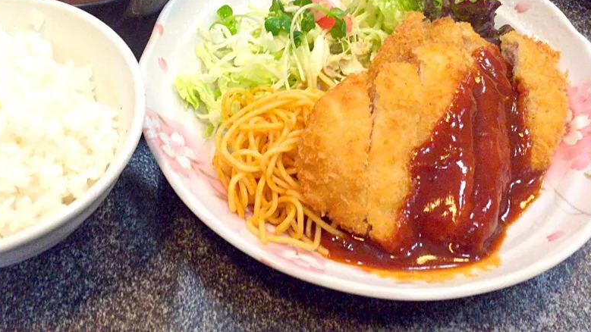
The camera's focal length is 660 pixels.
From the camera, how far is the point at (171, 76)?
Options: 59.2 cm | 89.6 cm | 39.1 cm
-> 39.1 cm
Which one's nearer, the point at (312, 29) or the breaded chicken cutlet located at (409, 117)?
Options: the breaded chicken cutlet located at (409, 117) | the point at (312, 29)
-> the breaded chicken cutlet located at (409, 117)
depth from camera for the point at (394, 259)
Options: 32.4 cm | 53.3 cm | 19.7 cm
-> 32.4 cm
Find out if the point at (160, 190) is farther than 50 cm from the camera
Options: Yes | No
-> No
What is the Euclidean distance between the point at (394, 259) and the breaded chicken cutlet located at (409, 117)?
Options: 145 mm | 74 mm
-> 74 mm
